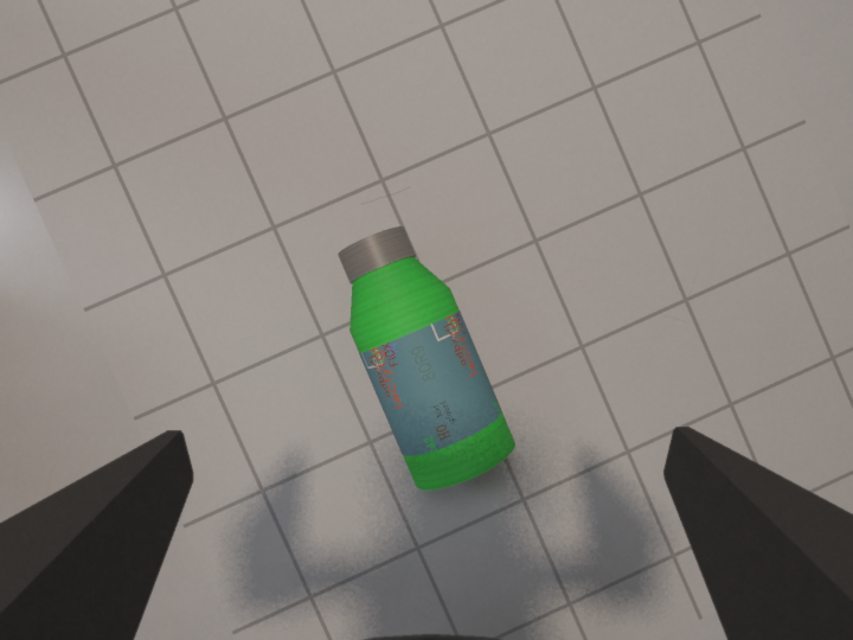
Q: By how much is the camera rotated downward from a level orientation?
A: 88°
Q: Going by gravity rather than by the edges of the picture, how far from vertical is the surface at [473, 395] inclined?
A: 54°
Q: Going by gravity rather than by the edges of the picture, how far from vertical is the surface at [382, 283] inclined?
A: 63°
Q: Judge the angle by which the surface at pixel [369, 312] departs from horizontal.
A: 41°
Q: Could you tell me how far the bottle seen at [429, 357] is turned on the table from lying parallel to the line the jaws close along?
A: 67°
